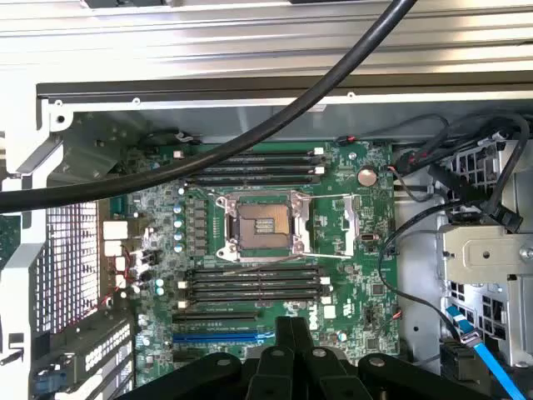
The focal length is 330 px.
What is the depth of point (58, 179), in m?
0.244
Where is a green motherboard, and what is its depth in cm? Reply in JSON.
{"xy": [267, 235], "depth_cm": 35.5}
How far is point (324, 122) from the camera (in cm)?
29.1
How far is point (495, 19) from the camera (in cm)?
36.9
